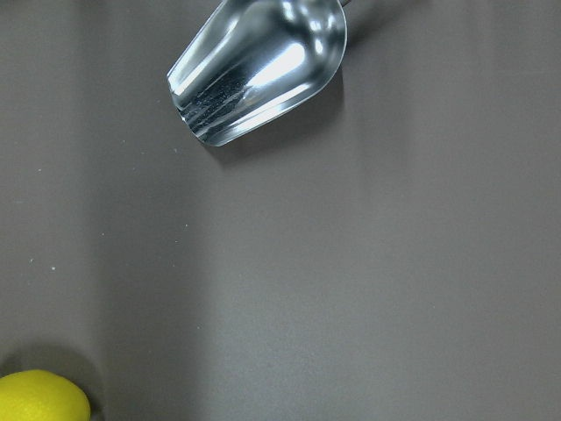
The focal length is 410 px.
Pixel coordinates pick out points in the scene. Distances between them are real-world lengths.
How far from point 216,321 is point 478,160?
0.852 ft

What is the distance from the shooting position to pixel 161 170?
342 millimetres

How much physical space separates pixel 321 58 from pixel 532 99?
0.185m

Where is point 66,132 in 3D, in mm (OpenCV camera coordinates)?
(-181, -64, 341)

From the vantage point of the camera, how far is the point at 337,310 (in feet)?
1.132

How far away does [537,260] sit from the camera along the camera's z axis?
13.53 inches

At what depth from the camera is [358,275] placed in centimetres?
34.4

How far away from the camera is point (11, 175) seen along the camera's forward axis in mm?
342

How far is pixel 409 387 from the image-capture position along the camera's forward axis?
347 mm

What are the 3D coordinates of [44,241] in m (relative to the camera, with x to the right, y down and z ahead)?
(-0.201, 0.028, 0.344)

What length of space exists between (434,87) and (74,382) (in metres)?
0.395

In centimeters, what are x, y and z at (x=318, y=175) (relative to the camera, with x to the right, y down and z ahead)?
(3.1, -2.8, 34.2)

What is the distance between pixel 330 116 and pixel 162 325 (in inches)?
8.95

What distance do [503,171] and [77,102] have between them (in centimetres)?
36.3

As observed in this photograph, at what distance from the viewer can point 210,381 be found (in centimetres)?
34.7

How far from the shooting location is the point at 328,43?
0.303 meters

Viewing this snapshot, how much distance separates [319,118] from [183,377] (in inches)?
9.79

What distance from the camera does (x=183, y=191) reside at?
0.342 meters
